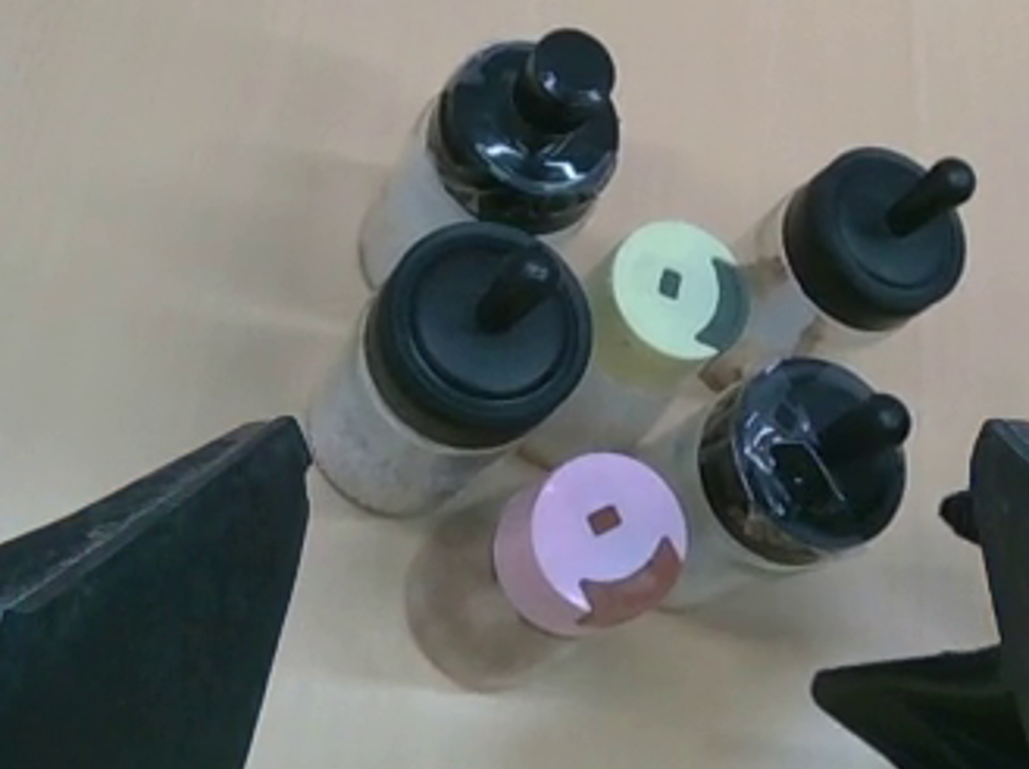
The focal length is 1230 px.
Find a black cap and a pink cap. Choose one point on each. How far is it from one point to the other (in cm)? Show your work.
Black cap: pixel (480, 336), depth ~ 33.7 cm
Pink cap: pixel (592, 542), depth ~ 33.3 cm
Offset across the image ~ 6.4 cm
Depth offset = 33.7 - 33.3 = 0.4 cm
Total distance = sqrt(offset across the image**2 + depth offset**2) = sqrt(6.4**2 + 0.4**2) = 6.4 cm
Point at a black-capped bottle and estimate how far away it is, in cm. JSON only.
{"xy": [514, 142], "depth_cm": 35.9}
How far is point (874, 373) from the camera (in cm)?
53.1
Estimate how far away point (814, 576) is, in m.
0.482
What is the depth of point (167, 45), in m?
0.444
